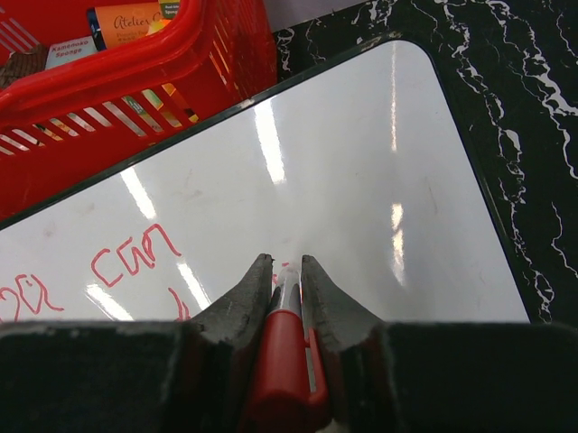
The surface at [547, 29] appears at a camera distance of 39.1cm.
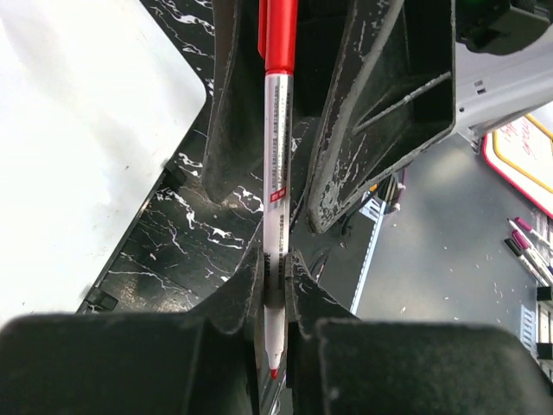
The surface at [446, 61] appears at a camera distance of 12.8cm.
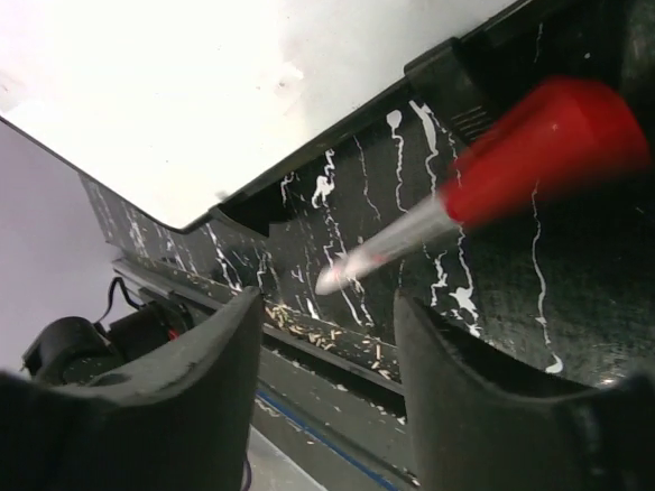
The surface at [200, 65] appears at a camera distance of 13.4cm.
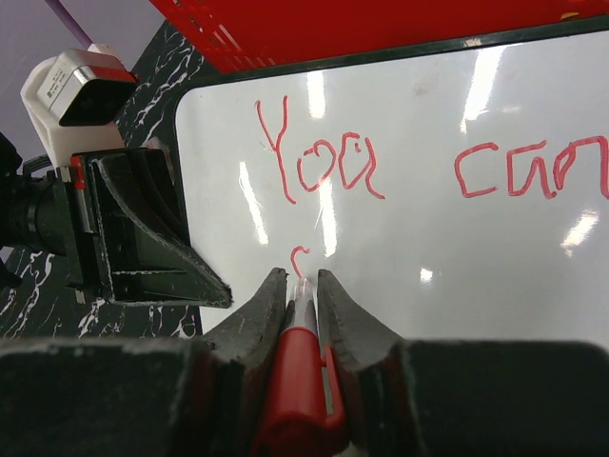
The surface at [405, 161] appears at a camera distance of 18.2cm.
